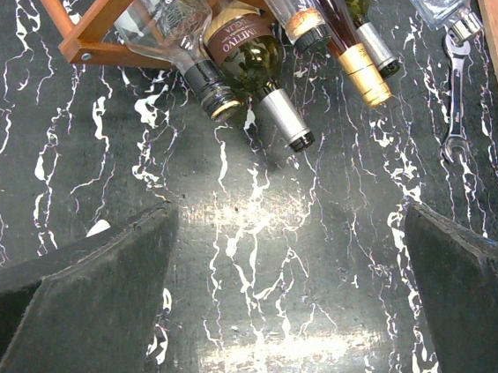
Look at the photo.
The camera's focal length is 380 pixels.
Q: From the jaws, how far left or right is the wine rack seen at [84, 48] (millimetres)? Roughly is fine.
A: 161mm left, roughly.
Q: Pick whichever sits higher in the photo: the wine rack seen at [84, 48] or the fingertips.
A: The wine rack seen at [84, 48] is higher in the photo.
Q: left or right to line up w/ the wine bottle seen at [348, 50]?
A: right
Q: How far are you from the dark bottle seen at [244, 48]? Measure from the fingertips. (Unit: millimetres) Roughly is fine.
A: About 294mm from the dark bottle seen at [244, 48].
